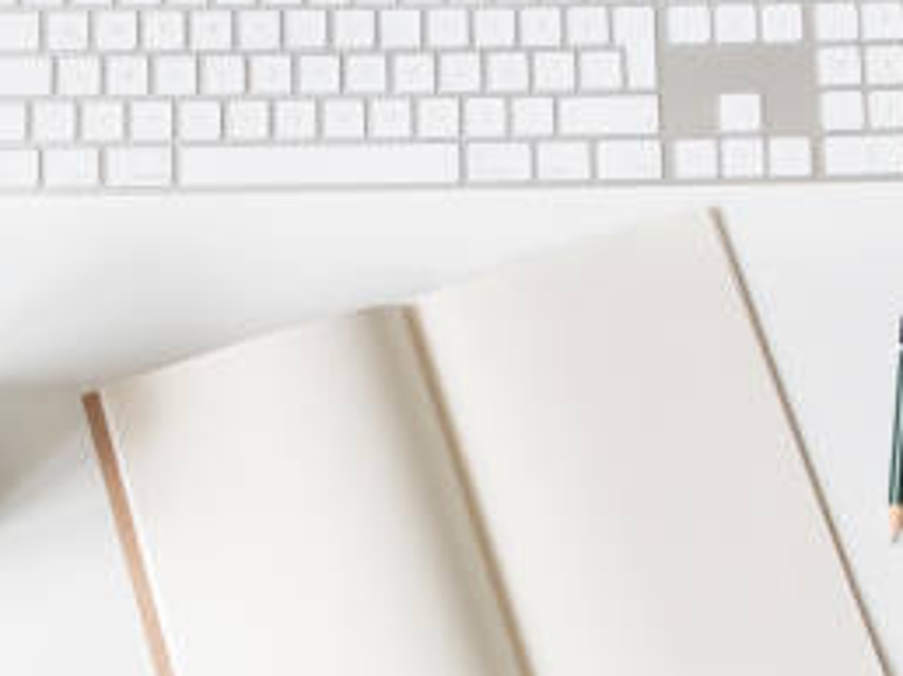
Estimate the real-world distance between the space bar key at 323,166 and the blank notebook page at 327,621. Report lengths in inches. About 7.3in
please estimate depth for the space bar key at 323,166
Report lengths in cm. About 83.6cm
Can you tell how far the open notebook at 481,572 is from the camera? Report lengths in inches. About 31.4in
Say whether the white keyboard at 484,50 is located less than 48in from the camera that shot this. Yes
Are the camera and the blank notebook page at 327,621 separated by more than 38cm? Yes
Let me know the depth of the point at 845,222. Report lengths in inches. About 33.1in
